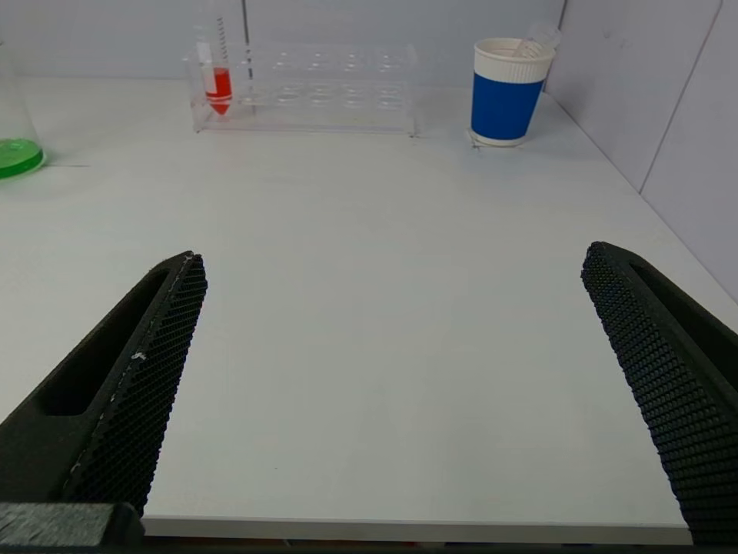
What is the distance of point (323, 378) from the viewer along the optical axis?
272 millimetres

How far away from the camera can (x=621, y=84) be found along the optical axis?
1.621ft

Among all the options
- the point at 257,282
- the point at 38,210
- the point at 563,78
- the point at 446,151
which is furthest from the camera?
the point at 563,78

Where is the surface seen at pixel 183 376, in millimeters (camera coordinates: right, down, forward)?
(-100, 53, 265)

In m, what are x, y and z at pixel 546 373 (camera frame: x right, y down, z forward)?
(0.099, 0.054, 0.281)

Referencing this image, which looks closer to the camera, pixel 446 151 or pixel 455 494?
pixel 455 494

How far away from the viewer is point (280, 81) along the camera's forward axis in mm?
569

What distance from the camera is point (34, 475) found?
0.207 ft

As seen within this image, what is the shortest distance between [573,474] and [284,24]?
0.608m

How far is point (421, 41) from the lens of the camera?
65.0cm

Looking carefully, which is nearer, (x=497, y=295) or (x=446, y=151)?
(x=497, y=295)

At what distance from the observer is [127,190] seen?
42.5 centimetres

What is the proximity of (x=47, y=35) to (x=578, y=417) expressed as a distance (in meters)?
0.748

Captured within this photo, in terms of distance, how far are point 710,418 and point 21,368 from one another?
1.011 ft

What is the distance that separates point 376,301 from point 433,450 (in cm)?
11.2

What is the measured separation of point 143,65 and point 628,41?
1.902 feet

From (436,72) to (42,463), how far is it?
0.692m

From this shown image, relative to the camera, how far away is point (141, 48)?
0.646 metres

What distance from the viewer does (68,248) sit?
1.171ft

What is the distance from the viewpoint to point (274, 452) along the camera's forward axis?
234 millimetres

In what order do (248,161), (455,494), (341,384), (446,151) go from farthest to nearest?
1. (446,151)
2. (248,161)
3. (341,384)
4. (455,494)

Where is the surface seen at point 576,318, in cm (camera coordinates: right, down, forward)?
(13.1, 2.6, 32.0)

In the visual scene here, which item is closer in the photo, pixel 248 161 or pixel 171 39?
pixel 248 161
